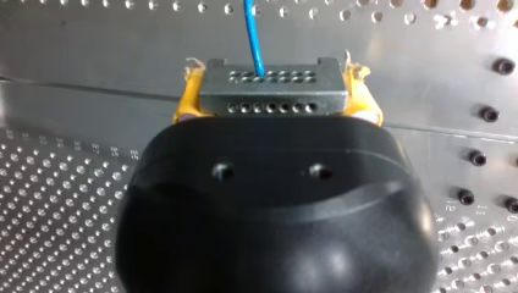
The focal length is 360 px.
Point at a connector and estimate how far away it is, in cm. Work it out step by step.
Position in the image: (273, 100)
Edge pixels: (202, 86), (343, 86)
Size in pixels = 343 − 202 = 141 px
Physical size ≈ 4.7 cm
Distance from the camera = focal length × physical size ÷ size in pixels = 360 × 4.7 ÷ 141 = 12.0 cm
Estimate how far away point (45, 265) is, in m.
0.419
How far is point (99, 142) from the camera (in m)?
0.334
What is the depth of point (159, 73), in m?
0.292
